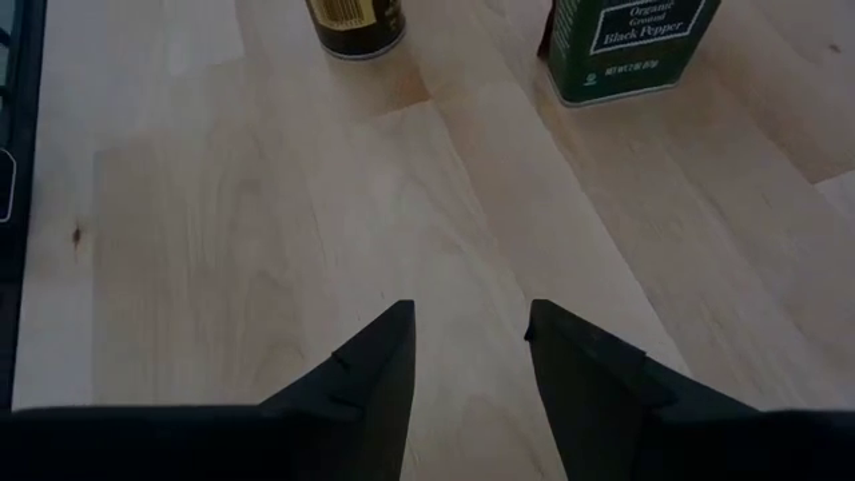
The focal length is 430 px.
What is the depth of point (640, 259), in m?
0.17
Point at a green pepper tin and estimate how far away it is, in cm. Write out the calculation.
Position in the image: (619, 47)
Opposite edges: (540, 52), (694, 52)
Apparent size = 694 - 540 = 154 px
True size: about 6.8 cm
Depth = focal length * true size / apparent size = 430 * 6.8 / 154 = 19.0 cm
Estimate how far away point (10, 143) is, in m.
0.23
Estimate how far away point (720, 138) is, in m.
0.19
